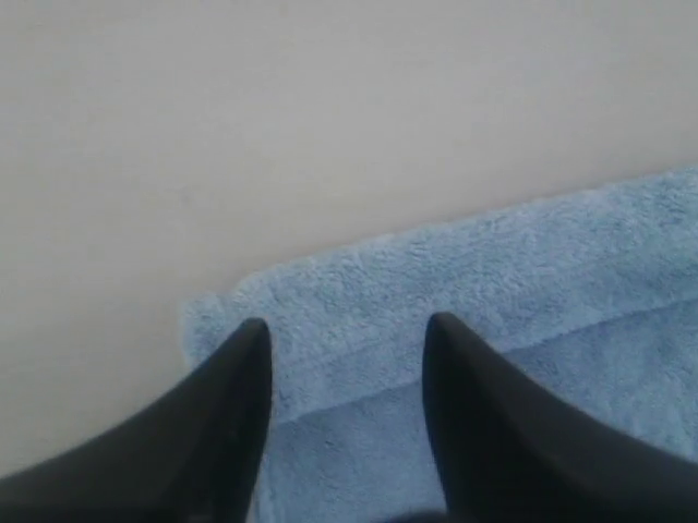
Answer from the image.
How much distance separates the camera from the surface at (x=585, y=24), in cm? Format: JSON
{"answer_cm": 24.0}

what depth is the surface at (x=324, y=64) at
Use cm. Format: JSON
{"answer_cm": 24.7}

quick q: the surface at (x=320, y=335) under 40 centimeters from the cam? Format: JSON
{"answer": true}

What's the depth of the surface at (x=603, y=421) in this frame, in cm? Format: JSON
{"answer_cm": 20.7}

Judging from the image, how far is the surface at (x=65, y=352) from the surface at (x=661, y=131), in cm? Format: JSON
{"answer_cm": 26.7}

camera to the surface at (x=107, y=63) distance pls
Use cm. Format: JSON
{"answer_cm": 25.6}

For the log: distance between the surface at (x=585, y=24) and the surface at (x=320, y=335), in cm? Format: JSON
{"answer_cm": 17.9}

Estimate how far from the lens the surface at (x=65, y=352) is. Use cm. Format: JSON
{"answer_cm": 23.0}

